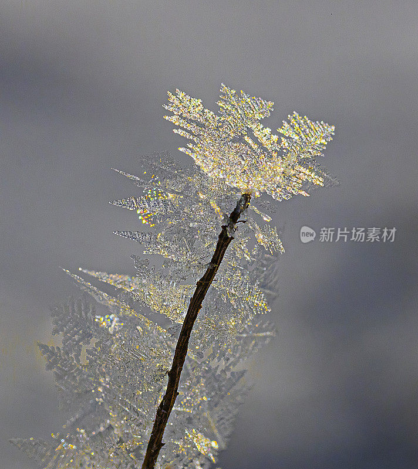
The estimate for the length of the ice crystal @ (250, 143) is 0.7 inches.
